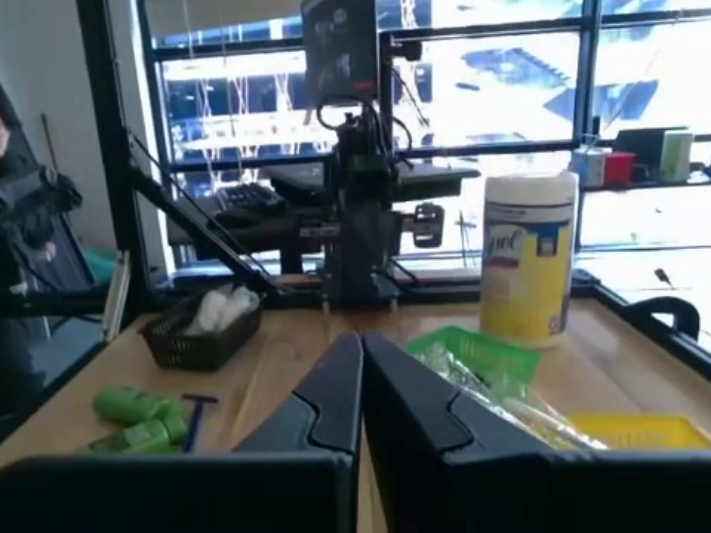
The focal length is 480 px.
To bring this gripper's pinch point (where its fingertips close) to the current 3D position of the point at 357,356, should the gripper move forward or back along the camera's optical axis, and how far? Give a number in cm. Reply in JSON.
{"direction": "back", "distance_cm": 1.9}

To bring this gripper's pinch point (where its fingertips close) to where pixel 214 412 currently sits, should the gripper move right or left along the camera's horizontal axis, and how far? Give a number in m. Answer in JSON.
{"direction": "left", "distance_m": 0.151}

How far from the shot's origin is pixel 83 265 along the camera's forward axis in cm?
314.8

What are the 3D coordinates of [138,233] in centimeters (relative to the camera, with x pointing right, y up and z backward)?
(-34.8, 5.3, -74.4)

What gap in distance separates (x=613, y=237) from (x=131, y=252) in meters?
3.406

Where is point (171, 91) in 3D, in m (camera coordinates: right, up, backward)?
(-1.340, 1.273, -3.386)

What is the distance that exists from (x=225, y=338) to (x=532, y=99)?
3.495m

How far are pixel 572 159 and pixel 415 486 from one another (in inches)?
108.83

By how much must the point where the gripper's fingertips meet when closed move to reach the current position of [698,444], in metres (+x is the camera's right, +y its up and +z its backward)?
(0.232, -0.104, -0.236)

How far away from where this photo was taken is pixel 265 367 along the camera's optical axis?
1.926 feet

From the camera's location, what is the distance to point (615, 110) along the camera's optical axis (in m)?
3.501

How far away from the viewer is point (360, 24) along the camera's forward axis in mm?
1168

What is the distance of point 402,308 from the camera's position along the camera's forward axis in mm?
763

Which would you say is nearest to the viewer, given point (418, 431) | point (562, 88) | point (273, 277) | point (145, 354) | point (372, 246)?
point (418, 431)

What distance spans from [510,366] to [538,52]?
353.9 centimetres

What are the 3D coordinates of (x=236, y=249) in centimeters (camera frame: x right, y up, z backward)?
(-20.9, 3.0, -82.6)

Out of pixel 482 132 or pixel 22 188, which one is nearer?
pixel 22 188

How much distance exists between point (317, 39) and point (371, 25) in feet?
1.043

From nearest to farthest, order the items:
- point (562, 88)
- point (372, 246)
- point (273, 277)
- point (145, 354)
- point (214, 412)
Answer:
point (214, 412) < point (372, 246) < point (145, 354) < point (273, 277) < point (562, 88)

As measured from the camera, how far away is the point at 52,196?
86.0 centimetres

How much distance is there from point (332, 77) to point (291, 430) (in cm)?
139.4

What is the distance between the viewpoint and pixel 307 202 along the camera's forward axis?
116.4 centimetres

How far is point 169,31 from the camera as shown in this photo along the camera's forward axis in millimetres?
3264

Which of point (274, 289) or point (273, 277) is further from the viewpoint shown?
point (273, 277)

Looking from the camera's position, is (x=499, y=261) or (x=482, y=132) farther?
(x=482, y=132)

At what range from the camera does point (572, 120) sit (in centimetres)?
354.0

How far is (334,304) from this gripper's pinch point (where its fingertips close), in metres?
0.659
